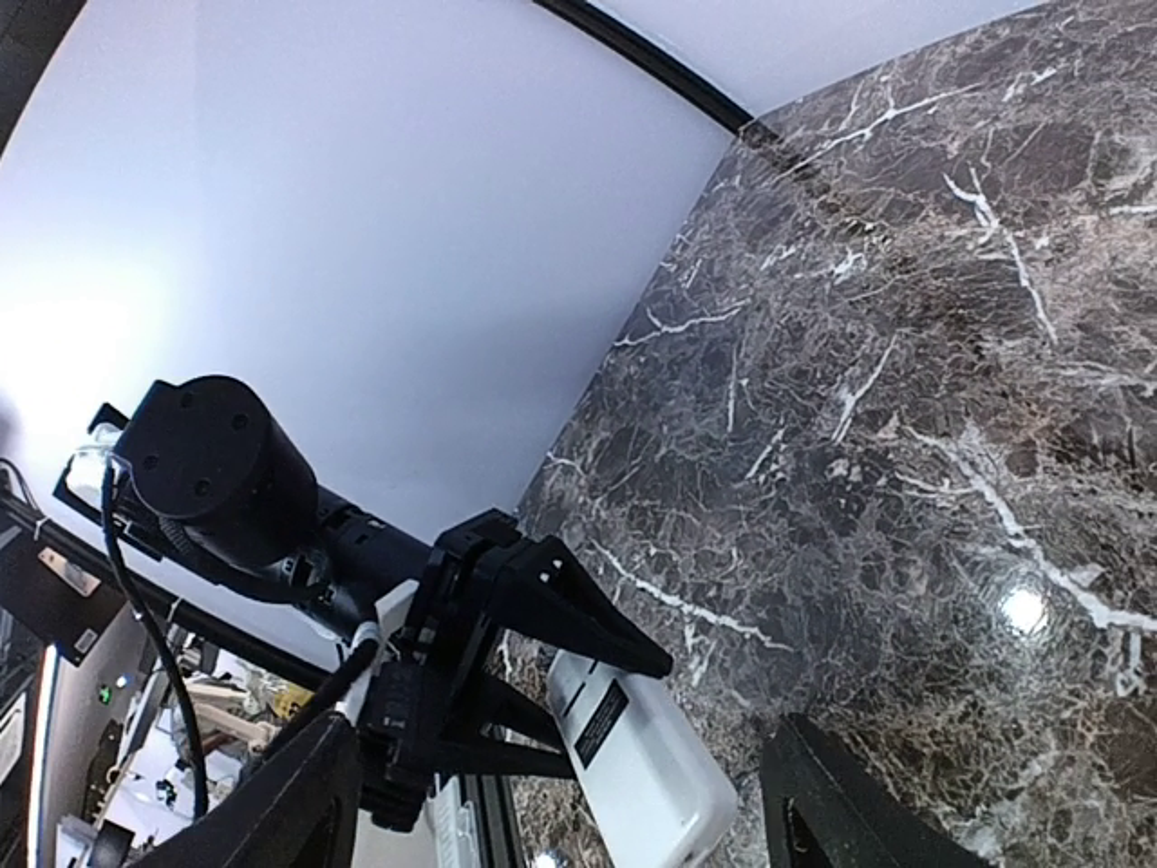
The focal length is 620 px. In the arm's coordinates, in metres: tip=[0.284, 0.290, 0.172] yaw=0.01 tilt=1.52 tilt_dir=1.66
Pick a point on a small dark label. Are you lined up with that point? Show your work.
Small dark label: pixel (611, 706)
Where the gripper would land if lowered vertically: (989, 834)
Offset right in the picture ≈ -0.085 m
Offset up in the picture ≈ 0.087 m
Picture right, in the arm's axes = (cos(yaw), sin(yaw)) = (cos(0.01), sin(0.01)) = (1.000, 0.010)
Picture up, in the arm's axes = (-sin(yaw), cos(yaw)) = (-0.010, 1.000)
Move = offset right × picture right + offset up × picture up = -0.085 × (1.000, 0.010) + 0.087 × (-0.010, 1.000) = (-0.086, 0.086) m
Goal = tip + move = (0.284, 0.290) + (-0.086, 0.086) = (0.198, 0.376) m
Distance to move = √((-0.086)² + 0.086²) = 0.122 m
Lined up (within 0.02 m)? 0.122 ≥ 0.02, so no
